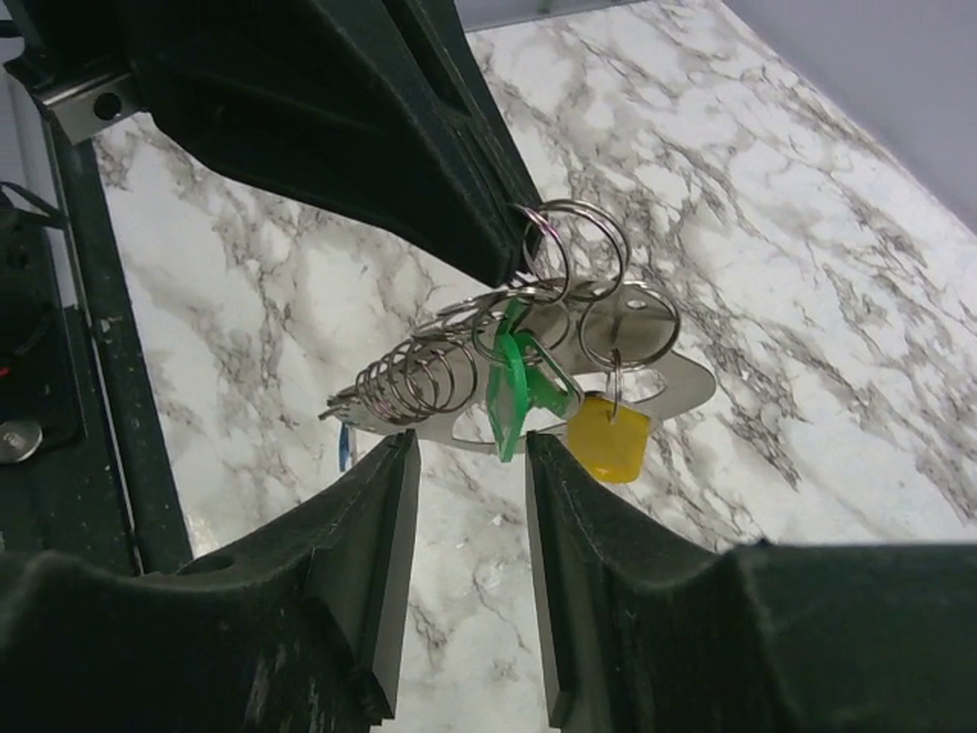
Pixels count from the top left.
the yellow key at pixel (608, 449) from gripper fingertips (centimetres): 4
